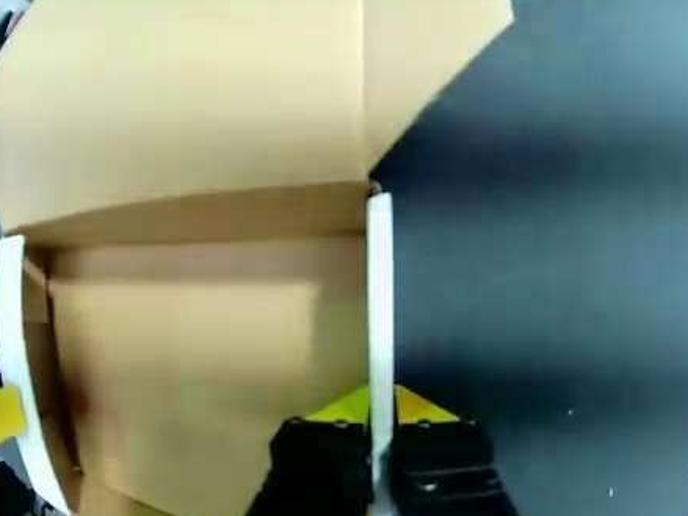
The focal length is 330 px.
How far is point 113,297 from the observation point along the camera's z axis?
4.89 inches

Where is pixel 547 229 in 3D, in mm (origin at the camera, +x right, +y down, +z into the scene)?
(78, -11, 108)

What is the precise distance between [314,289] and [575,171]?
0.12 metres

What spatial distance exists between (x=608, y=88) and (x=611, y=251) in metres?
0.09

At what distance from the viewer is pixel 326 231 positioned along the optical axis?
0.351 ft

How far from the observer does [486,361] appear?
0.349ft

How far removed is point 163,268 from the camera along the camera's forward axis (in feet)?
0.40

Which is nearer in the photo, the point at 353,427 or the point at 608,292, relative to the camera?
the point at 353,427

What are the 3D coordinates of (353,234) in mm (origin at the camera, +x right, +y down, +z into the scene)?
(3, -8, 112)

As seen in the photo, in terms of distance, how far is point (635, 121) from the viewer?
0.11m

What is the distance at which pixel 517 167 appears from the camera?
0.11 m

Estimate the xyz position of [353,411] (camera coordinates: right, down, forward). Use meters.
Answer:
(0.002, 0.041, 0.082)

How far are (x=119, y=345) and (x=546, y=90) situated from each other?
8.89 inches

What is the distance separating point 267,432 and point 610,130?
0.20 metres

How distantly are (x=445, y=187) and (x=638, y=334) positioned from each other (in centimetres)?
11.0

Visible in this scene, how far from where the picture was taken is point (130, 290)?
12.2 centimetres

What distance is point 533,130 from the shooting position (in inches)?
4.46

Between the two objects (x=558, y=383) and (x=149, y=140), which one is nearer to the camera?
(x=149, y=140)

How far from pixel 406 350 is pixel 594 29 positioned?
20.9 cm

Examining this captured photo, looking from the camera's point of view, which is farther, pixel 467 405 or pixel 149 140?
pixel 467 405

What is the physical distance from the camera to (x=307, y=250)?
11.4cm
